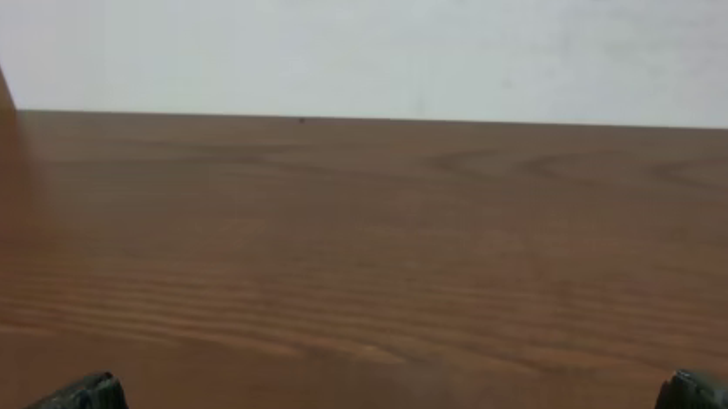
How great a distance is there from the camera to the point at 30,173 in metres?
0.552

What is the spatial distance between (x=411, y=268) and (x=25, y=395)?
239 mm

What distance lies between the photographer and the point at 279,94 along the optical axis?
63.8 centimetres

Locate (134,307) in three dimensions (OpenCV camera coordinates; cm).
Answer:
(-14.8, 6.7, 37.6)

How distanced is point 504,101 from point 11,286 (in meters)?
0.470

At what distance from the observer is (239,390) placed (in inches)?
12.29

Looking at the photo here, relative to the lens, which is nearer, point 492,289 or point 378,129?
point 492,289

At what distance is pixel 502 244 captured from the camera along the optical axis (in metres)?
0.413

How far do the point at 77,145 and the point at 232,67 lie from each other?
0.591 feet

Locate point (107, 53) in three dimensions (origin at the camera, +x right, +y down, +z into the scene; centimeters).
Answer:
(-28.6, -17.0, 64.6)

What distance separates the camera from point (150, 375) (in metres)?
0.325

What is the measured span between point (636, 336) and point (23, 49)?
691 millimetres

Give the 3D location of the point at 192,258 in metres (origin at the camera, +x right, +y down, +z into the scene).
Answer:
(-0.124, 0.039, 0.418)

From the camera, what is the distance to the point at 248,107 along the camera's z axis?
2.139 ft

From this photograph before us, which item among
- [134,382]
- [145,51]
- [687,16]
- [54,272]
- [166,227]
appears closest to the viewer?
[134,382]

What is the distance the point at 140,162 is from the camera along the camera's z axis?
560mm

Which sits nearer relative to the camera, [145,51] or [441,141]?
[441,141]

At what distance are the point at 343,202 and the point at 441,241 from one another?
9.7cm

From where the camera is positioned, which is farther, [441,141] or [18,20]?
[18,20]

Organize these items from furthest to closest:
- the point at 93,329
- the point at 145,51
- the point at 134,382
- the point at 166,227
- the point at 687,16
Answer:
the point at 145,51 → the point at 687,16 → the point at 166,227 → the point at 93,329 → the point at 134,382

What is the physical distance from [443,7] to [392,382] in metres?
0.390

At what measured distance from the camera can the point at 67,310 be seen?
0.377 meters

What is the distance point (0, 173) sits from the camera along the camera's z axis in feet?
1.823
